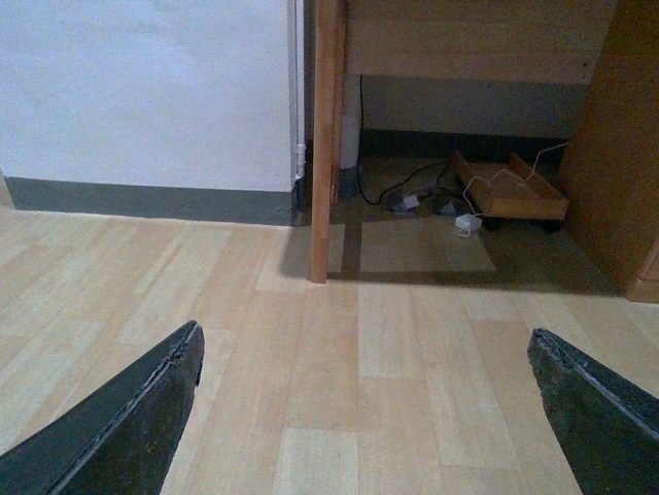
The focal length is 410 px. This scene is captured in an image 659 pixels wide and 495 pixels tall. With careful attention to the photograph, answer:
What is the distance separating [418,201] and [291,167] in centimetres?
48.1

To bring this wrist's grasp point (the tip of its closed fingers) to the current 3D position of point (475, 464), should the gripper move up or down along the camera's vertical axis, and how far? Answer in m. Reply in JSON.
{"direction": "down", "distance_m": 0.293}

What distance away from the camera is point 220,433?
644mm

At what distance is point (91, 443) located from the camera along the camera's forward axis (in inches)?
2.45

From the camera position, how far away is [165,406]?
81mm

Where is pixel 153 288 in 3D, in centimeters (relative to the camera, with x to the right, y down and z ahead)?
(-40.8, 8.1, 95.5)

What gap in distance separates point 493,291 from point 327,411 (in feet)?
1.740

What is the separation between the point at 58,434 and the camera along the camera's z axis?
64 millimetres

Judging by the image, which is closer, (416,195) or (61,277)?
(61,277)

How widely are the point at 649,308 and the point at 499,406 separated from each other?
539 millimetres

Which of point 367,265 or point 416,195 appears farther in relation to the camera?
point 416,195

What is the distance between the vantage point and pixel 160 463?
8.1 centimetres

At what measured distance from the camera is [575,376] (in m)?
0.083

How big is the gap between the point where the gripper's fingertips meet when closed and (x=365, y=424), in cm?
62.0

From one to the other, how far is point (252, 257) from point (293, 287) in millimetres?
171

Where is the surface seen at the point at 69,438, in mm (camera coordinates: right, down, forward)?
(-40, 29, 63)

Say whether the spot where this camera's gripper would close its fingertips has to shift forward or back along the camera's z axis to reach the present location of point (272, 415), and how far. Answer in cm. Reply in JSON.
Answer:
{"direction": "forward", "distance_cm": 57.4}

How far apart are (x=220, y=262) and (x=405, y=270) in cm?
47.3

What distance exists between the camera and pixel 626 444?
7.2 centimetres

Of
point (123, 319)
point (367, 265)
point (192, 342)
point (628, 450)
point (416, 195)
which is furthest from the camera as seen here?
point (416, 195)

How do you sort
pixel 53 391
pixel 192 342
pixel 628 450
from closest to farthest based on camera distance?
pixel 628 450 → pixel 192 342 → pixel 53 391

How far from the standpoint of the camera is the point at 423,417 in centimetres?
67.8

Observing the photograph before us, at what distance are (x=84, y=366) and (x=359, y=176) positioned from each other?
98.2 centimetres

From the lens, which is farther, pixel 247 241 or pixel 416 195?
pixel 416 195

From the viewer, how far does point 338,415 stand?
678 mm

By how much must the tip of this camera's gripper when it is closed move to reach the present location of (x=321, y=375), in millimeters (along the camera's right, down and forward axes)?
(-22, 202, 648)

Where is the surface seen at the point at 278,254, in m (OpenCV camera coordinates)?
(-0.135, 0.002, 1.100)
